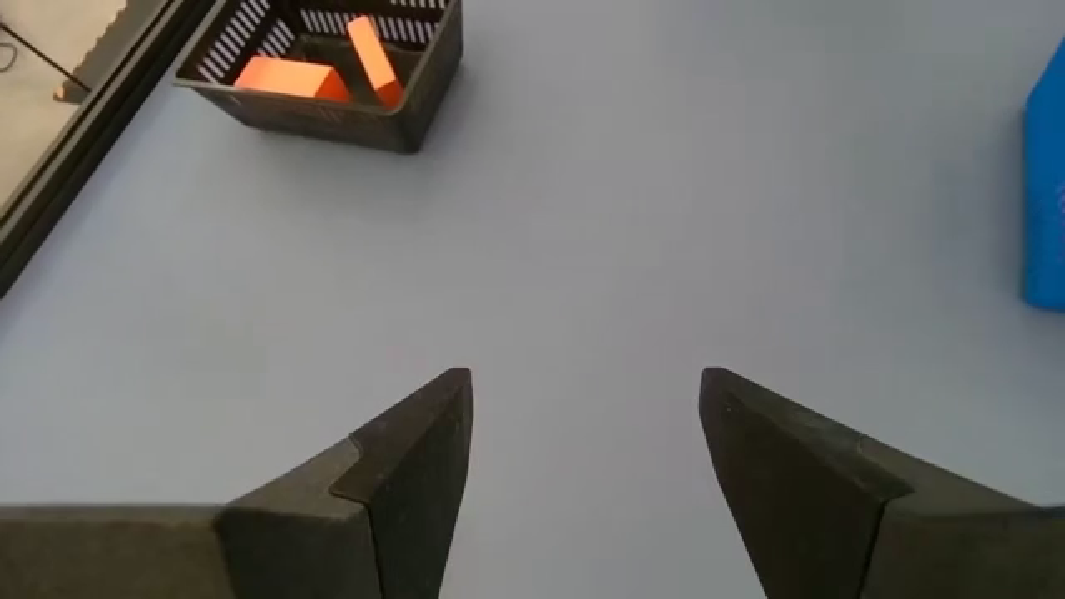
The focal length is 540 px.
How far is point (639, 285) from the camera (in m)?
0.282
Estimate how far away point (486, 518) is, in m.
0.247
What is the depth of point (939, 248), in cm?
26.8
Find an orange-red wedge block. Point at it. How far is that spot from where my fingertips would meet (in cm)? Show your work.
Where the fingertips would meet: pixel (587, 398), depth ≈ 11.0 cm
Orange-red wedge block: pixel (278, 75), depth ≈ 33.5 cm
Forward = object depth − fingertip depth = 33.5 − 11.0 = 22.5 cm
Right of the fingertips ≈ -17.2 cm
Down from the fingertips ≈ -16.2 cm
Total distance = √(forward² + right² + down²) = √(22.5² + (-17.2)² + (-16.2)²) = 32.6 cm
